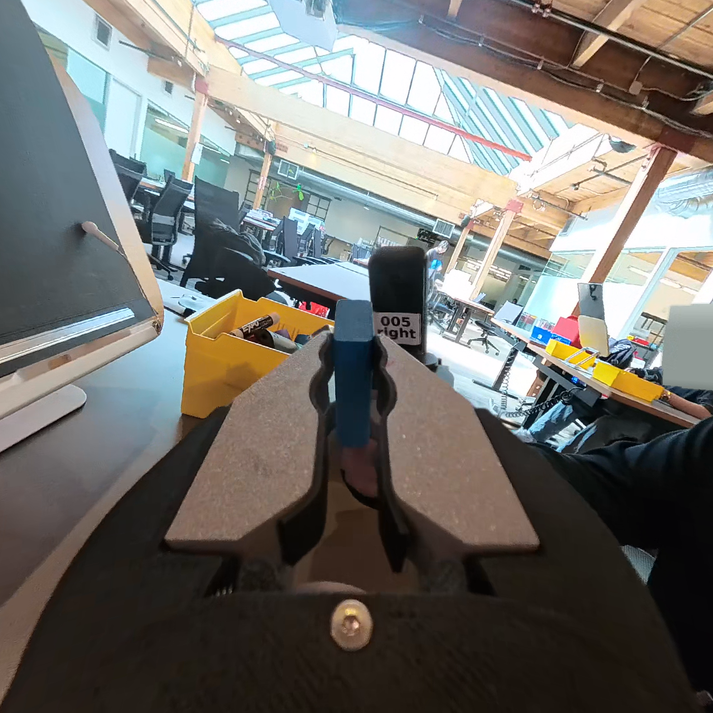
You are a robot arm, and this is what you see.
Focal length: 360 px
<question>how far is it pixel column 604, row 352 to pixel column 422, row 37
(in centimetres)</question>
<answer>My estimate is 349.1 cm.</answer>
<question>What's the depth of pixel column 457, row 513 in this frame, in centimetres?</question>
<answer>Its depth is about 6.8 cm.</answer>
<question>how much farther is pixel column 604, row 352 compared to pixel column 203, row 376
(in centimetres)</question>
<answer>Roughly 194.5 cm.</answer>
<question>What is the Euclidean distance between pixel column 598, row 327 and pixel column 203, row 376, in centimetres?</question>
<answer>Estimated: 257.1 cm.</answer>
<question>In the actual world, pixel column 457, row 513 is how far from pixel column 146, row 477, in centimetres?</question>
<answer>roughly 6.3 cm</answer>
